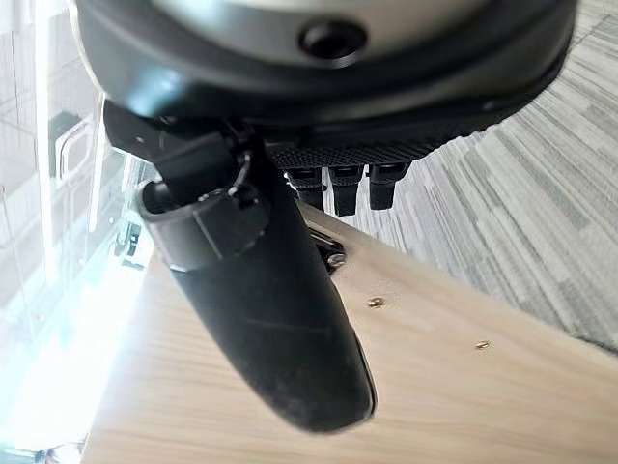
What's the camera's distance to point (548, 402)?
7.0 inches
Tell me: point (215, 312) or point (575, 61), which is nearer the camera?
point (215, 312)
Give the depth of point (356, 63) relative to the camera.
1.8 inches
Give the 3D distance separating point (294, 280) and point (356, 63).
1.7 inches
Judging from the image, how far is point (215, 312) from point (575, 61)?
47.4 inches
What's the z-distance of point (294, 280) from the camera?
2.5 inches
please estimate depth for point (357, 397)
3.2 inches
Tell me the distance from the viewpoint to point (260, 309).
2.5 inches
